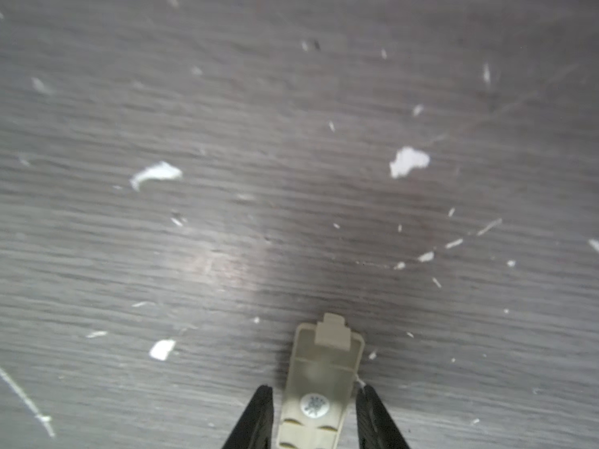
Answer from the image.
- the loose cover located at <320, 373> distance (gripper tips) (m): 0.008
